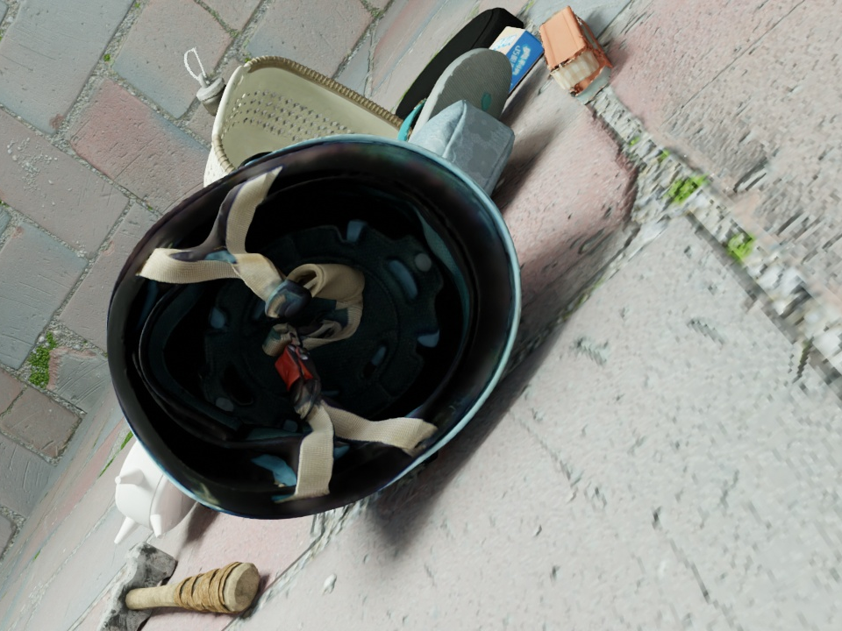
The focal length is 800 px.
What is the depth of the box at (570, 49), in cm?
71.2
